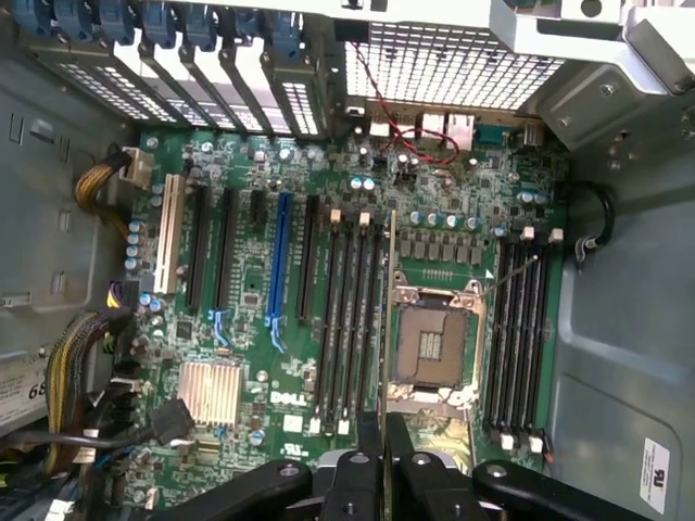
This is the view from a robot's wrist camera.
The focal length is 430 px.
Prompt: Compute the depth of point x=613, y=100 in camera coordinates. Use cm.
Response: 20.4

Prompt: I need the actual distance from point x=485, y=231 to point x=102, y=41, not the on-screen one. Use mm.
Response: 264

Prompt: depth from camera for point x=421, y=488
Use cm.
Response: 8.7

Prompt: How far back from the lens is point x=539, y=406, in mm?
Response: 313

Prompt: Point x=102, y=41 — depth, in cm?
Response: 21.0

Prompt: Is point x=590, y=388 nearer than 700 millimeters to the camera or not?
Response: Yes.

